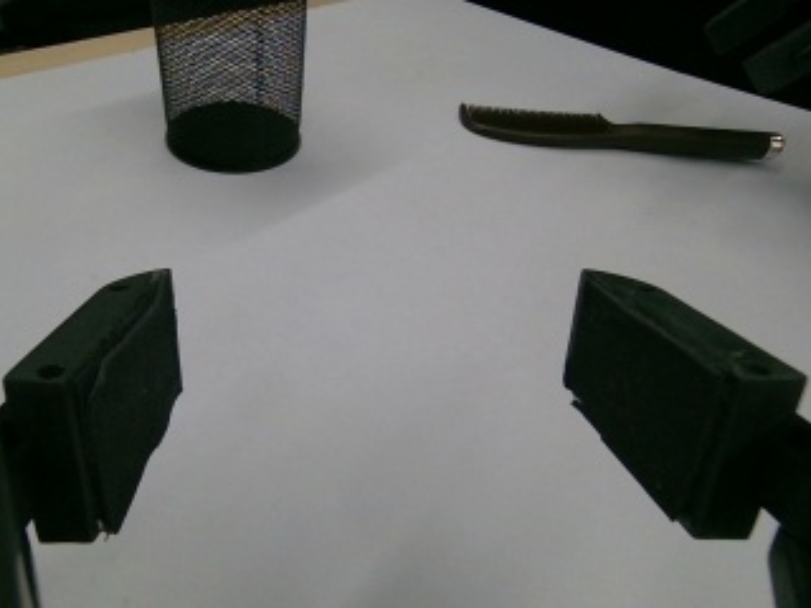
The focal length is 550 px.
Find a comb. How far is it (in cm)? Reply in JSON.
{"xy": [617, 130], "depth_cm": 38.6}
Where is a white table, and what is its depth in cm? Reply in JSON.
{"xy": [373, 290], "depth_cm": 25.9}
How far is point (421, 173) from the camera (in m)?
0.34
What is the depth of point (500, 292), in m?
0.27
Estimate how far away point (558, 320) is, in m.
0.26
